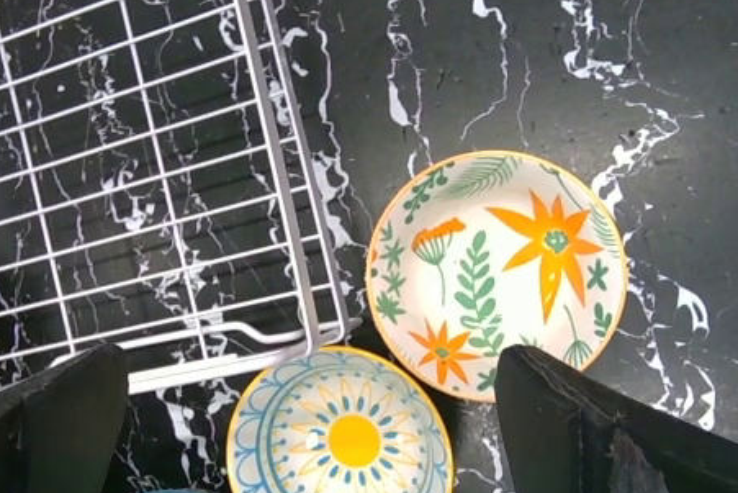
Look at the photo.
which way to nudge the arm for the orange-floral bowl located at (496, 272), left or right right
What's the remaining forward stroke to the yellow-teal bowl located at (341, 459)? 8.0 cm
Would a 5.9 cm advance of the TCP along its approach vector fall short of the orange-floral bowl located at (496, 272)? yep
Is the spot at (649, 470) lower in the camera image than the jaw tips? yep
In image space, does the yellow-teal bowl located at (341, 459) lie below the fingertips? yep
